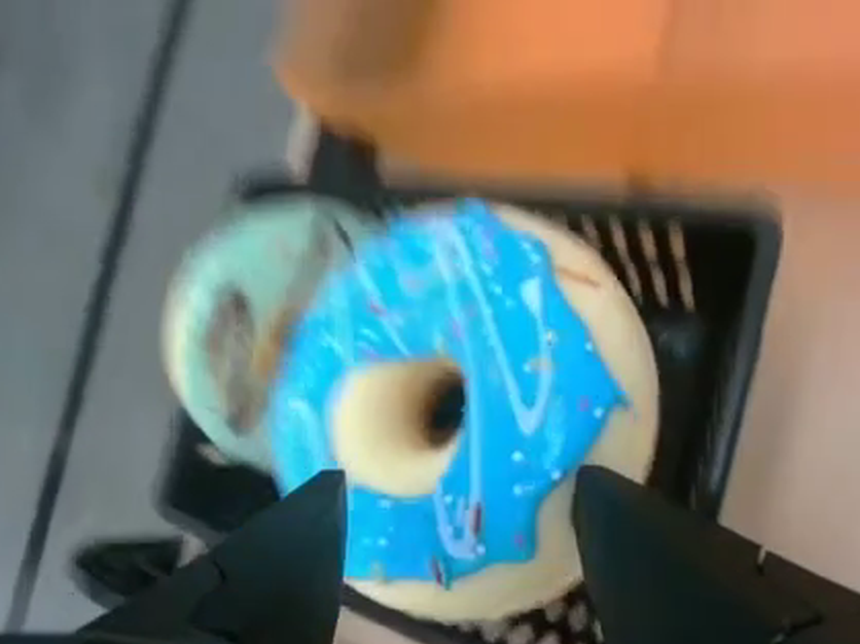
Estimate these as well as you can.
Q: Suppose a check flags an error unless the doughnut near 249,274 sits left of the gripper from the camera's view. Would the check pass?
A. no
B. yes
A: B
Q: Is the black basket near 688,256 closest to the left or right edge of the photo?
A. left
B. right
A: B
Q: For the doughnut to be deleted by the crop, which half of the frame should be trimmed off, right or left?
A. left
B. right
A: A
